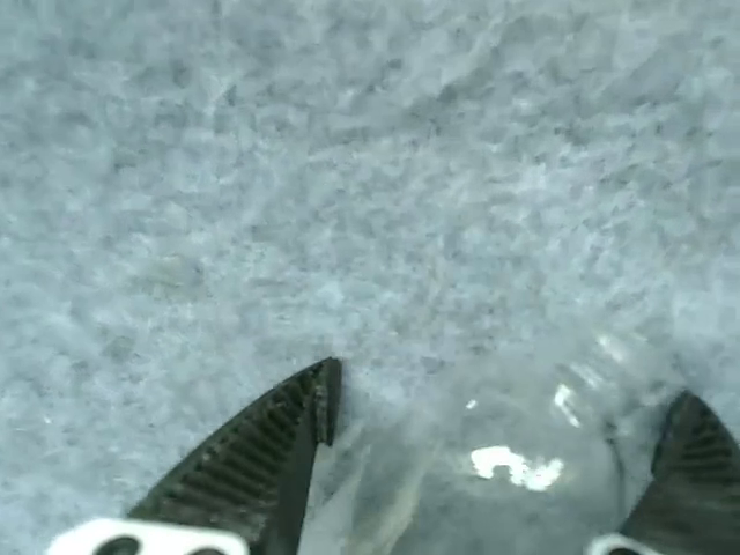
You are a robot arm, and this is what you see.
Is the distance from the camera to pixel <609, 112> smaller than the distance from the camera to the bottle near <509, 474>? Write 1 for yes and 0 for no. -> 1
